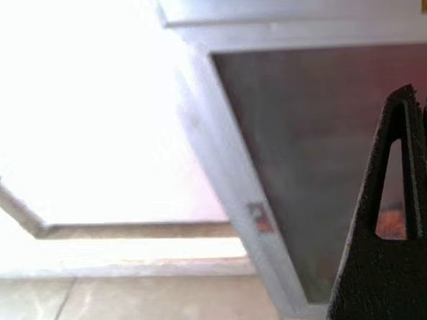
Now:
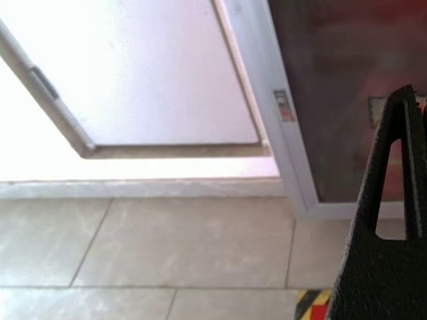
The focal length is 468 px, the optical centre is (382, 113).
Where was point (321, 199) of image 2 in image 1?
[310, 300]
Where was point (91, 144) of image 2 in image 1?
[45, 224]
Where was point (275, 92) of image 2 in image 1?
[249, 206]
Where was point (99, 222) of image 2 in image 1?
[58, 310]
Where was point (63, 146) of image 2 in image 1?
[12, 226]
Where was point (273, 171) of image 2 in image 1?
hidden
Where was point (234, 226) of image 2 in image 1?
[213, 313]
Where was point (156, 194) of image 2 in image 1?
[124, 273]
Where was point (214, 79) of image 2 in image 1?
[183, 160]
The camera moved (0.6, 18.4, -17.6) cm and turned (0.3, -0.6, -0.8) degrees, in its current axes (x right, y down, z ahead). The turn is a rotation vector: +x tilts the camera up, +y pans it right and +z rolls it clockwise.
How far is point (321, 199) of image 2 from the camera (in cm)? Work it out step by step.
In image 1: (310, 300)
Lens distortion: small
Without the rotation = (310, 300) rotated by (-0.3, 0.6, 0.8) degrees = (312, 302)
Shift in y = 302 - 199 = 103 px
Pixels from centre = 302 - 113 = 189 px
Depth = (focal length · move down - pixels from centre · move ahead) / shift = (468 · 18.4 - 189 · (-17.6)) / 103 = (8611.2 - (-3326.4)) / 103 = 11937.6 / 103 = 115.9 cm
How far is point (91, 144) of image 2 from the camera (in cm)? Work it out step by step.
In image 1: (45, 224)
Lens distortion: too large to triangulate
Depth by eye ≈ 135.4 cm
